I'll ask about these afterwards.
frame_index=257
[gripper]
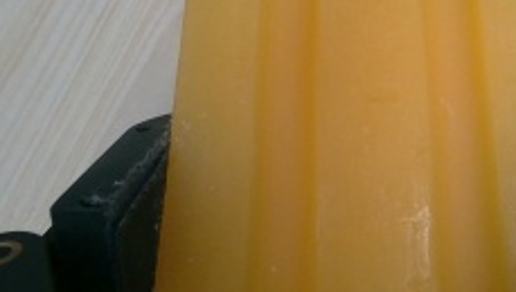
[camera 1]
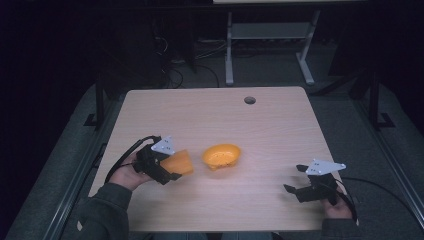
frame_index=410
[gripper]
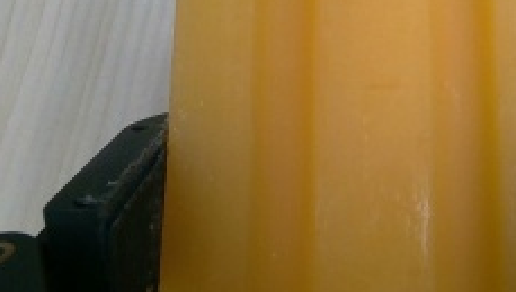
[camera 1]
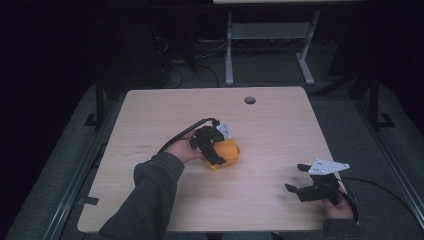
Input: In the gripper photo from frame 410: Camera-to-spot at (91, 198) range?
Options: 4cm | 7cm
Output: 7cm
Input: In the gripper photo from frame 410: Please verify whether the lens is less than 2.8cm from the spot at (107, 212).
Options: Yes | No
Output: No
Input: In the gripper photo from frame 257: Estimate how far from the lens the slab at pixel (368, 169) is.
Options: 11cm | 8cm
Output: 8cm
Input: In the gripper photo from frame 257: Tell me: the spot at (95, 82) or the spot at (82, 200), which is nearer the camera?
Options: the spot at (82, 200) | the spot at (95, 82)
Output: the spot at (82, 200)
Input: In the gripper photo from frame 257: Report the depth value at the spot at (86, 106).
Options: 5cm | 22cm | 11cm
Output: 22cm
